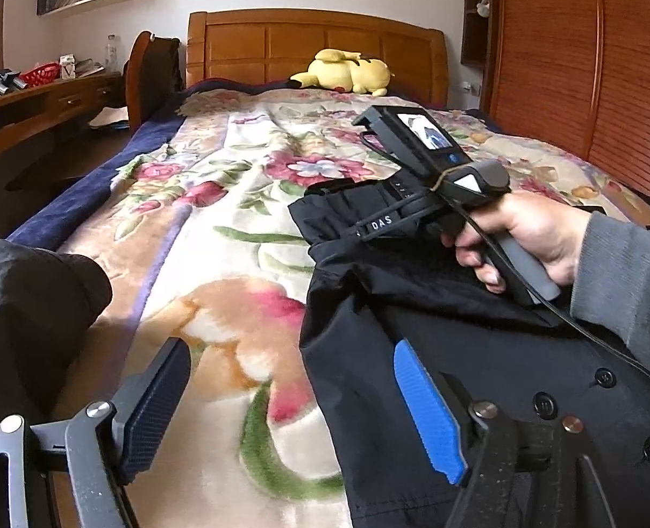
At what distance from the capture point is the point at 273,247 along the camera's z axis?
0.368 m

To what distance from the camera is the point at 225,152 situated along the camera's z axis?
2.337ft

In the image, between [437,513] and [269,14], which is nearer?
[437,513]

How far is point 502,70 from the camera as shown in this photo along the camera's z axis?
4.322 feet

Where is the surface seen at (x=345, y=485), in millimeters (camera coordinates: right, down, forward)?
(14, 121, 154)

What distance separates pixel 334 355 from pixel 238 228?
0.232 meters

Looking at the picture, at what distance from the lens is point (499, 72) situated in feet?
4.421

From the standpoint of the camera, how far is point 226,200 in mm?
464

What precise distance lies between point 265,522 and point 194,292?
0.214 metres

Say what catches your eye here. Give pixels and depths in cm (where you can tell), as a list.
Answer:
- black buttoned coat (354,328): 24.1 cm
- grey sleeve (648,283)
- floral blanket (220,221): 41.2 cm
- yellow plush toy (343,70): 137.1 cm
- slatted wardrobe (623,59)
- wooden headboard (316,38): 148.0 cm

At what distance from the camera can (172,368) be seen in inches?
3.74

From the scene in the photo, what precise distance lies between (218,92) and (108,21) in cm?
94.9

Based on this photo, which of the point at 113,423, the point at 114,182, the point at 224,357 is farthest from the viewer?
the point at 114,182

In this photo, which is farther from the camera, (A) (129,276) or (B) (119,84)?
(B) (119,84)

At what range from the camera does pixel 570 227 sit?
220mm

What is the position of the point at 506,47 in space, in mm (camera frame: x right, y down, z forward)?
(958, -1079, 1239)

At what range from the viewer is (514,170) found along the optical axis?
0.787 meters

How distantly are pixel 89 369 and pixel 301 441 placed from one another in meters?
0.171
